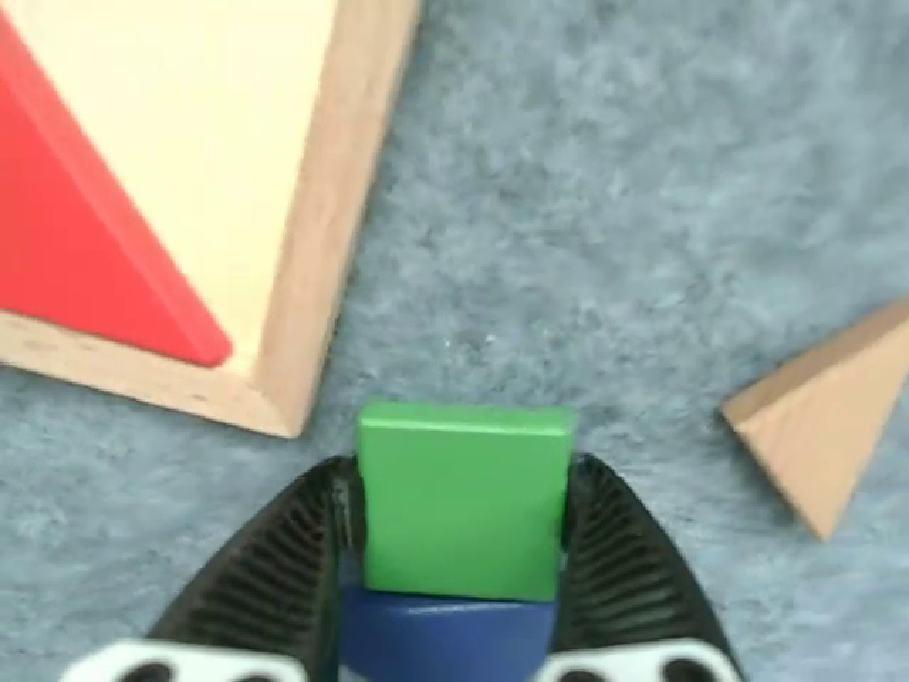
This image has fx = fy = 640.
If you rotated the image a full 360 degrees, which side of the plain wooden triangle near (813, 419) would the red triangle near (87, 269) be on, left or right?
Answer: left
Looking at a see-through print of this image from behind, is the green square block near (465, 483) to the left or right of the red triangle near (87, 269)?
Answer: left
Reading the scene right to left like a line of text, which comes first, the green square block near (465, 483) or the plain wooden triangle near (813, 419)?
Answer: the plain wooden triangle
